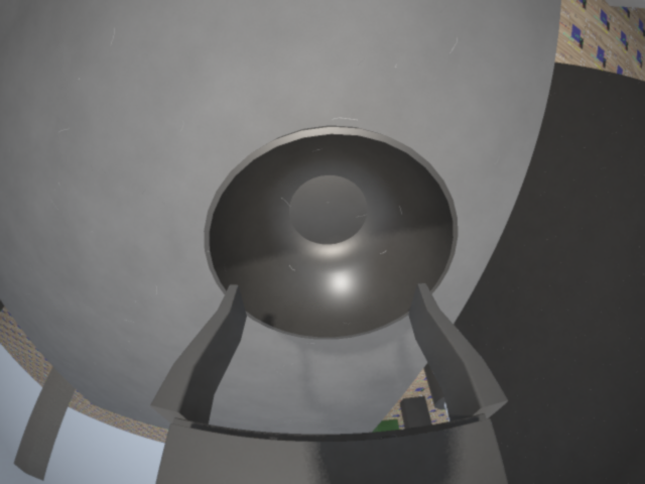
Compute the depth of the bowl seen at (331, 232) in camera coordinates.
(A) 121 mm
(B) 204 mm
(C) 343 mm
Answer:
B
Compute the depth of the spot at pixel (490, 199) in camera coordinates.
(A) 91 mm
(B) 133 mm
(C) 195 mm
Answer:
C
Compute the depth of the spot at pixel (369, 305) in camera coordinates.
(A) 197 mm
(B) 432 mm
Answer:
A
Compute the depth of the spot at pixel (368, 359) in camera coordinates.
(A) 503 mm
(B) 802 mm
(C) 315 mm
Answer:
C
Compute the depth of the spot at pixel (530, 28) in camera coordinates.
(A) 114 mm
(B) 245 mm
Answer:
A
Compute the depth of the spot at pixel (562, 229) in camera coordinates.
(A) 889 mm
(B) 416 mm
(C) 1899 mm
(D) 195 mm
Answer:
B
